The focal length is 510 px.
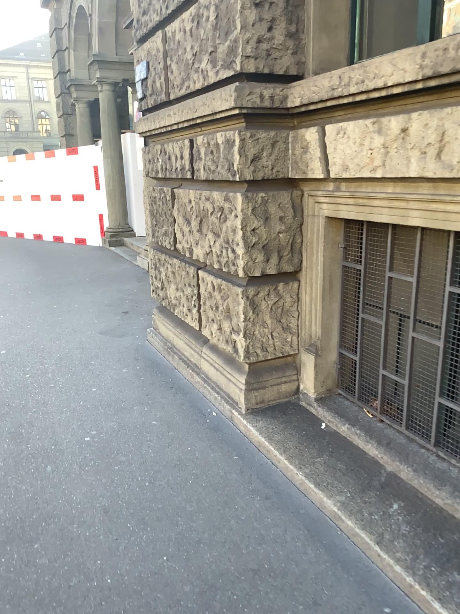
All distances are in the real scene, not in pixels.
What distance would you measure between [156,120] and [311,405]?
2328 millimetres

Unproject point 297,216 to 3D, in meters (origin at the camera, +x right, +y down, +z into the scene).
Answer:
(0.36, -0.45, 2.71)

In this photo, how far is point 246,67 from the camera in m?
2.55

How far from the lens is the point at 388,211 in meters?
2.19

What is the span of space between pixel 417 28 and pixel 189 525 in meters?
3.01

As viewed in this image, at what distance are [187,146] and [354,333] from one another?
5.15 feet

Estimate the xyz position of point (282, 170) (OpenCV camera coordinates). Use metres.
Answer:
(0.28, -0.67, 2.63)

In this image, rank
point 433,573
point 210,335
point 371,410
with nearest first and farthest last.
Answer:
1. point 433,573
2. point 371,410
3. point 210,335

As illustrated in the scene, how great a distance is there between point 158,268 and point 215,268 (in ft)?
3.76

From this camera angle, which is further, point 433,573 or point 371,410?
point 371,410

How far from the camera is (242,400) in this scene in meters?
2.96

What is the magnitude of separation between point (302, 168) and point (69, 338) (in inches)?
117

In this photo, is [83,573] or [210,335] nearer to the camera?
[83,573]

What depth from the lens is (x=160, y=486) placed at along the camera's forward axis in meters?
2.43

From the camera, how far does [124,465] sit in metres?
2.62

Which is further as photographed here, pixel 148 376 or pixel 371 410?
pixel 148 376

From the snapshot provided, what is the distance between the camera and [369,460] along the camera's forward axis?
2.36 m

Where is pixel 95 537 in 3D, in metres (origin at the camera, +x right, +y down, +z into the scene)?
(-0.56, 0.99, 2.12)

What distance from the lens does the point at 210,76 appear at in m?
2.79

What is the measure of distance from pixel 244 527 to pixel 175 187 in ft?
7.50

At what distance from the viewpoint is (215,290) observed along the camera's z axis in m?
3.15

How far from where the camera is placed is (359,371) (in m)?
2.80

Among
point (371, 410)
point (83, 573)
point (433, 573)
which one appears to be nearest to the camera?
point (433, 573)
